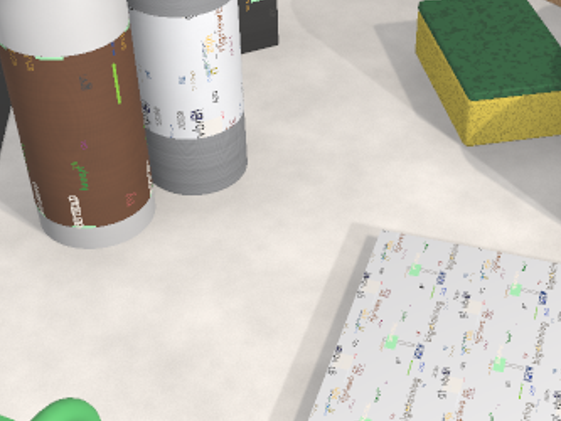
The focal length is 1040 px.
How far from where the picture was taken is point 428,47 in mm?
680

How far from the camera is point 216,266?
557 mm

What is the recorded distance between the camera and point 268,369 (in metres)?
0.500

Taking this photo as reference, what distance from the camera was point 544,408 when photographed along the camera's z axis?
46.3 centimetres

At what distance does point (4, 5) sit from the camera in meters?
0.485

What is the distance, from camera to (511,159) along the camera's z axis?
2.044 ft

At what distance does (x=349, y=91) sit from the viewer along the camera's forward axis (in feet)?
2.238
